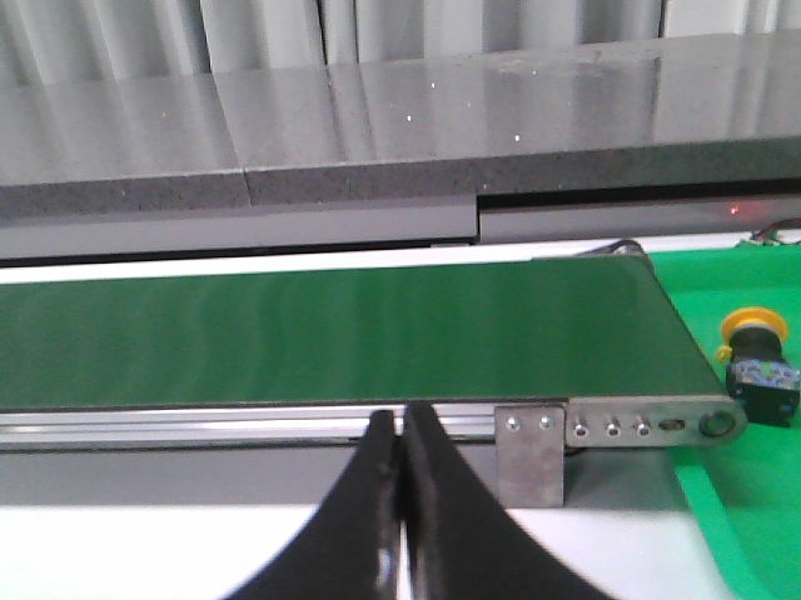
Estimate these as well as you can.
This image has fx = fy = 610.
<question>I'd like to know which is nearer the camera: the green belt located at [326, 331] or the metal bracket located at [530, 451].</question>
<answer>metal bracket</answer>
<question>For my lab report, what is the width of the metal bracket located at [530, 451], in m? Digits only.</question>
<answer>0.03</answer>
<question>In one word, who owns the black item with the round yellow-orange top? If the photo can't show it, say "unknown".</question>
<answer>Unknown</answer>
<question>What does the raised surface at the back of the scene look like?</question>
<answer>Grey, speckled and shiny, like stone</answer>
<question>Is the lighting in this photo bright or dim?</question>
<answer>Bright</answer>
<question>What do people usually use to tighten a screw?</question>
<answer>A screwdriver</answer>
